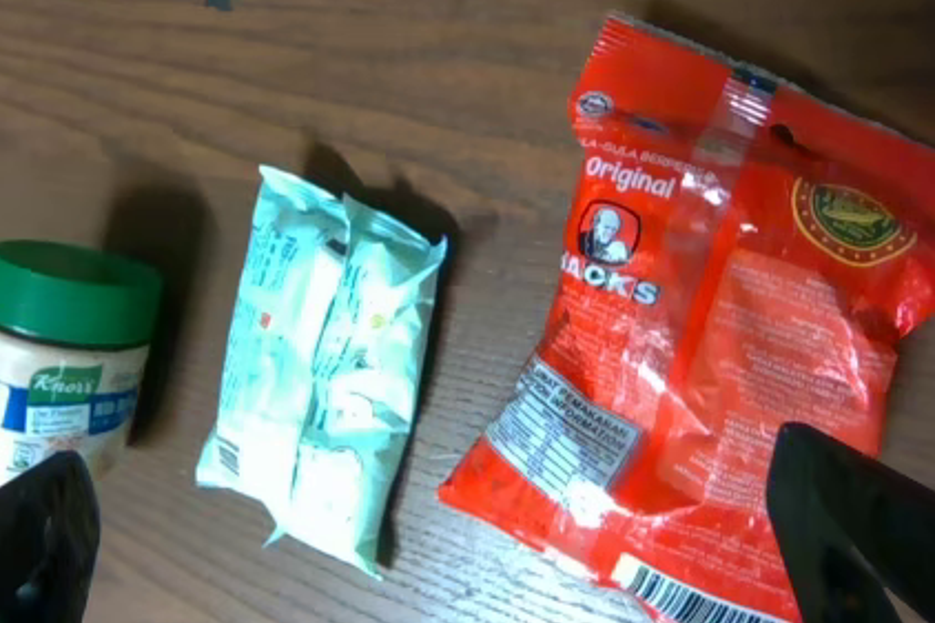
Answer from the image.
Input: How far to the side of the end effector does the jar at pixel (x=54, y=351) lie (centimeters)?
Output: 12.9 centimeters left.
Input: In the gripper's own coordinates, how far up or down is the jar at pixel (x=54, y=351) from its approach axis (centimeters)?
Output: 7.1 centimeters down.
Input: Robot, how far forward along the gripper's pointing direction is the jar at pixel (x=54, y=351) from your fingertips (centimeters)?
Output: About 14.3 centimeters.
